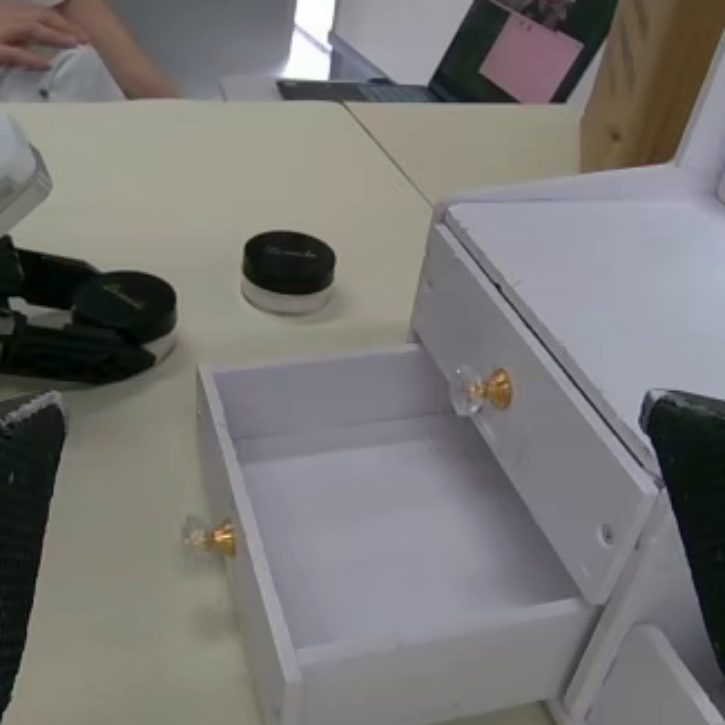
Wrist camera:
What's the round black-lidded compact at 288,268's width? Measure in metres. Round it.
0.05
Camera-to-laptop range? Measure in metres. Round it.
1.08
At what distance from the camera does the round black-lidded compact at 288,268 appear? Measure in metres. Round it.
0.47
